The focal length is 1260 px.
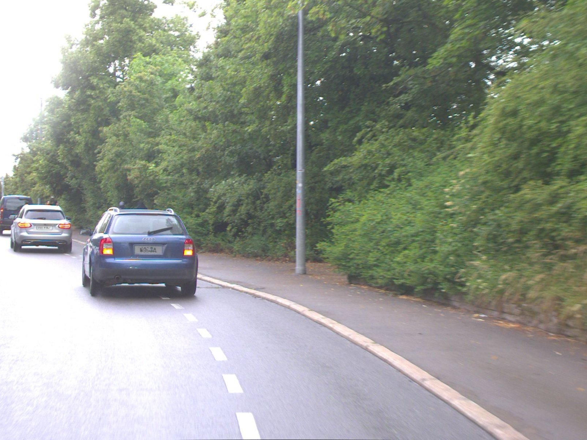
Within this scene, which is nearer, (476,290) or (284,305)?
(476,290)

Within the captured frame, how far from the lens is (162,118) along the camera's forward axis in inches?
1775

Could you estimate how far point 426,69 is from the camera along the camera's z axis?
2639 cm

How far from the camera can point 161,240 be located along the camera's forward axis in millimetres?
19366

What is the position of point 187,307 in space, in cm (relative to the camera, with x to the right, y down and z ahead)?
(-154, 127, 1827)

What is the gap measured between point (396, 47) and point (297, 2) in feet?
9.52

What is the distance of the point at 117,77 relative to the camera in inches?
2036

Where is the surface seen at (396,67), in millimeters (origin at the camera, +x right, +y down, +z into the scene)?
(2383, -3517, 29109)

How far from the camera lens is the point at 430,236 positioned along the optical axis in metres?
18.6

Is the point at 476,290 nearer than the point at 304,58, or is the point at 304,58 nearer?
the point at 476,290

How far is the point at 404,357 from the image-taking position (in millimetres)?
11824

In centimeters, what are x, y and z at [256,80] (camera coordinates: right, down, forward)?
(-86, -326, 2945)

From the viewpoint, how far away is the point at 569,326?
13401 mm

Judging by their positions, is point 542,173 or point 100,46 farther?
point 100,46

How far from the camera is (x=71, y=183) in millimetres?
64952

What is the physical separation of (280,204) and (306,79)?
8.67 metres

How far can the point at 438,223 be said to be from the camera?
18314 millimetres

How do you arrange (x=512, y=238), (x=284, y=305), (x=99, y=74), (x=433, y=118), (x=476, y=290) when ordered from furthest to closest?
(x=99, y=74) → (x=433, y=118) → (x=284, y=305) → (x=476, y=290) → (x=512, y=238)

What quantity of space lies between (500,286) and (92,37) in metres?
45.5

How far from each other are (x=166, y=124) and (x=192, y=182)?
4.50 metres

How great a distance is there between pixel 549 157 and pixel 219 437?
25.7ft

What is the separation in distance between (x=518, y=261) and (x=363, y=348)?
135 inches

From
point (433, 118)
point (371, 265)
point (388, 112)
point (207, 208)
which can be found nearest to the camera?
point (371, 265)
